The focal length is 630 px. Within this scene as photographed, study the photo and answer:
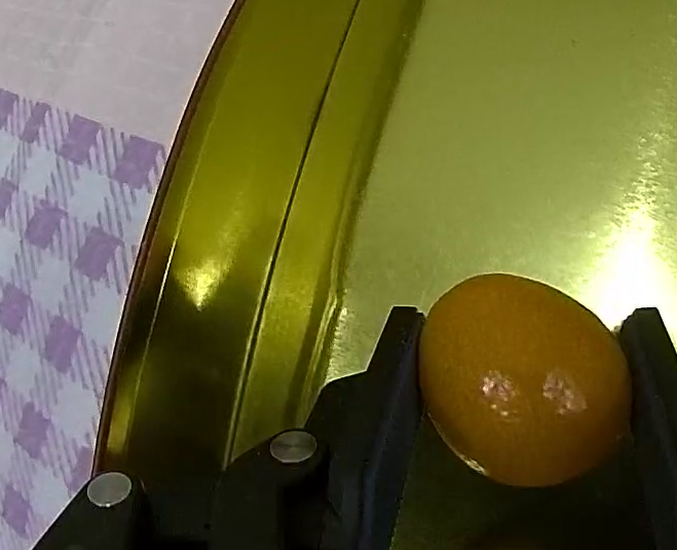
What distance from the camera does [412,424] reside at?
106 millimetres

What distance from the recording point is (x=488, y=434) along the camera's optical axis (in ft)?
0.325

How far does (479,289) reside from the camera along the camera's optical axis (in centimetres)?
10.6

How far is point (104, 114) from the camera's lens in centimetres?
17.4

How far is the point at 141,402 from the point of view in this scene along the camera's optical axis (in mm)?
104

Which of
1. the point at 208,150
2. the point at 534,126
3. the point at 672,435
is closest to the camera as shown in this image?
the point at 672,435

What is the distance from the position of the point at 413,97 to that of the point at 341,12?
27 mm

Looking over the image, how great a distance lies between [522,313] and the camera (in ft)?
0.327

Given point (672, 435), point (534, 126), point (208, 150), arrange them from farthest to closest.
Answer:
point (534, 126) → point (208, 150) → point (672, 435)

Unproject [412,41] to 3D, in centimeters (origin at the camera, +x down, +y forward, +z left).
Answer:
(-5.7, 14.8, -1.7)

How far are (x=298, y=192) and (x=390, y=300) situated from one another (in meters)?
0.032

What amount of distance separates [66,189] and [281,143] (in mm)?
79

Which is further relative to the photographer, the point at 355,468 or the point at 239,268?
the point at 239,268

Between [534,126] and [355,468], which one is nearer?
[355,468]

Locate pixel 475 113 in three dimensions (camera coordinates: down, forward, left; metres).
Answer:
(-0.037, 0.139, -0.031)

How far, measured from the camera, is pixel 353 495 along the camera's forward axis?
0.078 meters

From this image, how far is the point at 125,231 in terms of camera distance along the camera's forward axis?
161 mm

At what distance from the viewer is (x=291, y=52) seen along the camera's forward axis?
0.127m

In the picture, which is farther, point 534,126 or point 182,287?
point 534,126

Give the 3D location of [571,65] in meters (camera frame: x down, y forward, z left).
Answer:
(-0.049, 0.134, -0.053)

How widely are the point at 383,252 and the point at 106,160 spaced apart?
0.086 metres

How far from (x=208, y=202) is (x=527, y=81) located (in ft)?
0.256

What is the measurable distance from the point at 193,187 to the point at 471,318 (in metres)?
0.052
